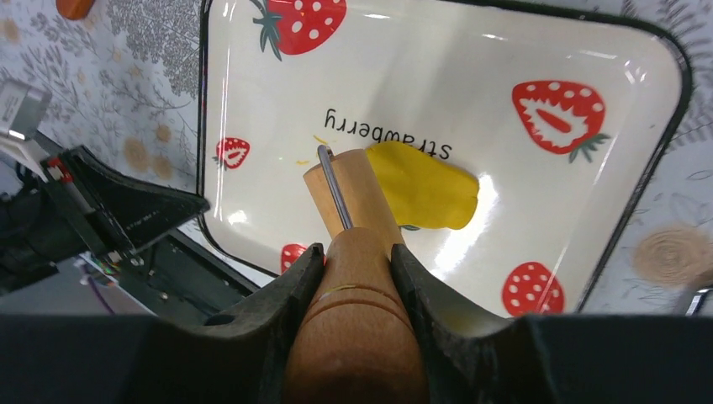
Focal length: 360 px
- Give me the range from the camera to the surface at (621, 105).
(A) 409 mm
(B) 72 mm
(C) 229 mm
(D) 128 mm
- (C) 229 mm
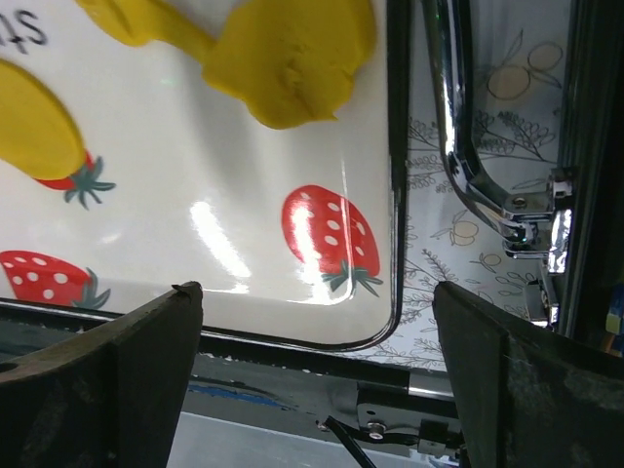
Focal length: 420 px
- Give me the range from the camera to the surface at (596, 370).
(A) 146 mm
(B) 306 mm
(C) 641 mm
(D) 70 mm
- (D) 70 mm
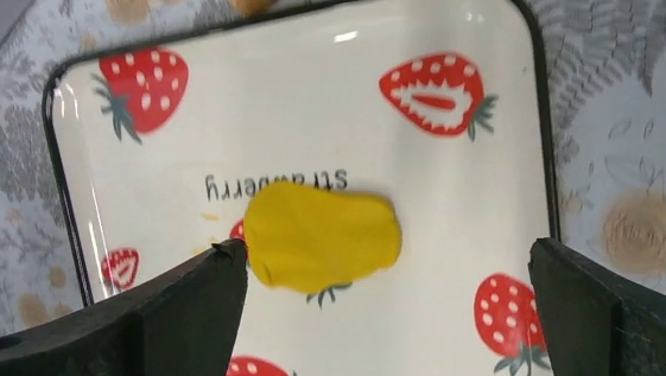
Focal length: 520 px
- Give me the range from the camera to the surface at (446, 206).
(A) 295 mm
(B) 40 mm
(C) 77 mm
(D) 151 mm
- (A) 295 mm
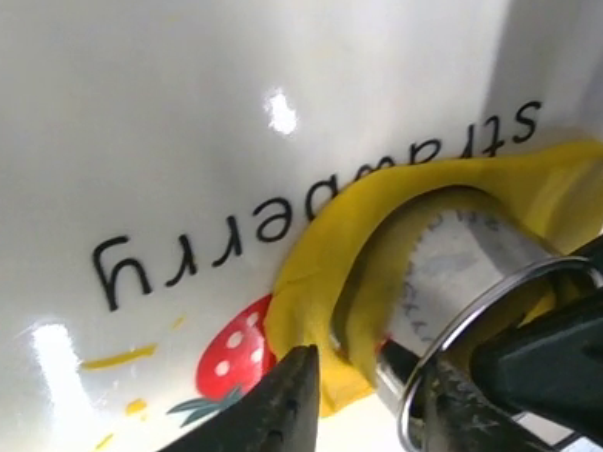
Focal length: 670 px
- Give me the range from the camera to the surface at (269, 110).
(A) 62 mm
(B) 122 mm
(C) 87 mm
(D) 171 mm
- (B) 122 mm
